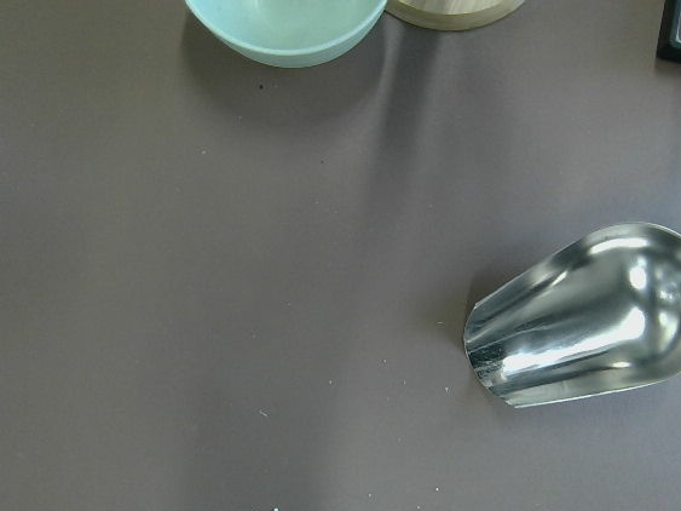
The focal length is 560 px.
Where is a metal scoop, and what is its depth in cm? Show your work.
Pixel: (593, 315)
Opposite edges: (608, 227), (636, 388)
Span in the image = √((636 − 608)² + (388 − 227)²) = 163 px
Physical span ≈ 9.9 cm
Distance from the camera = focal length × physical span ÷ span in the image = 560 × 9.9 ÷ 163 = 34.0 cm
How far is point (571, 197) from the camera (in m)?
0.37
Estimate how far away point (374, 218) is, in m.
0.37
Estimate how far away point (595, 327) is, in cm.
34.1
